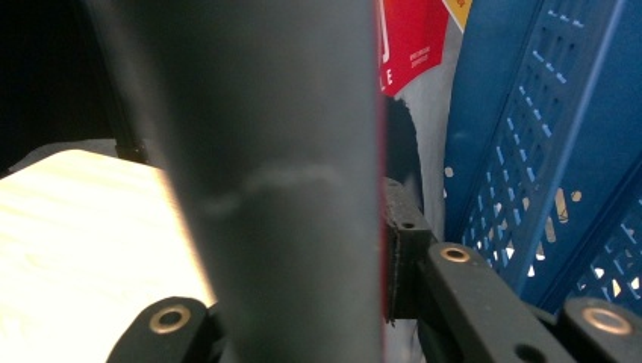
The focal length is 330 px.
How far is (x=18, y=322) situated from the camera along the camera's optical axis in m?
0.269

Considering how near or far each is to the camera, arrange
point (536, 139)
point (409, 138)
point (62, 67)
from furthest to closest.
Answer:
1. point (62, 67)
2. point (409, 138)
3. point (536, 139)

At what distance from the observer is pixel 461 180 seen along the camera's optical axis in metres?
0.230

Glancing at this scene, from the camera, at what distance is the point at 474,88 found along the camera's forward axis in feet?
0.655

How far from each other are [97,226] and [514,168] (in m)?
0.405

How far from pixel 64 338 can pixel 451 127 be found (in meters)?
0.334

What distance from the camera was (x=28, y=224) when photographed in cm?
36.4

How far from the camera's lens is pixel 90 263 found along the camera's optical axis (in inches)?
12.66

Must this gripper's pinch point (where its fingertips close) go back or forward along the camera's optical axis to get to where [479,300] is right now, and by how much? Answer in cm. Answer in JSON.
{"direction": "back", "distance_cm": 5.5}

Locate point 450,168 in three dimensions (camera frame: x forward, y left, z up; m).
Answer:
(0.230, -0.092, 0.009)

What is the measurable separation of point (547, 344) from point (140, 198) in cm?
44.4

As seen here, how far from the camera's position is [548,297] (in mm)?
258

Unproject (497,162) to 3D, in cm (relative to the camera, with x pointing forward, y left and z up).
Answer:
(19.0, -10.3, 1.1)

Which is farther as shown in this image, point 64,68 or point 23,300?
point 64,68

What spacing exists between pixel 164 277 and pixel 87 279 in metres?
0.071

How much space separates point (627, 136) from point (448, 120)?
9.9cm

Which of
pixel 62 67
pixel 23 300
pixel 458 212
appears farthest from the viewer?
pixel 62 67

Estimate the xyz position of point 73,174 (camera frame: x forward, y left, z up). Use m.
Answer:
(0.446, 0.337, 0.009)

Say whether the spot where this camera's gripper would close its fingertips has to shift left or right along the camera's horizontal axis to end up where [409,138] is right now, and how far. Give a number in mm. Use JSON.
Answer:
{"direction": "right", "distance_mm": 36}

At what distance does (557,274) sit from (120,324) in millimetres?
352

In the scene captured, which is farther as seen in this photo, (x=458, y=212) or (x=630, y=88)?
(x=458, y=212)

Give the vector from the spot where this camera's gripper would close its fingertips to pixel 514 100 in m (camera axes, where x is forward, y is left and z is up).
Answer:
(0.068, -0.098, 0.051)

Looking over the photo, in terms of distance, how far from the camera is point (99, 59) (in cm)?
126.3

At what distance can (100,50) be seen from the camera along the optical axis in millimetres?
1237

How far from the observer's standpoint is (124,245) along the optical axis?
343 mm

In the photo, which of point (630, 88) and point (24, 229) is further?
point (24, 229)

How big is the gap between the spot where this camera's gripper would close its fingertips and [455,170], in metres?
0.146
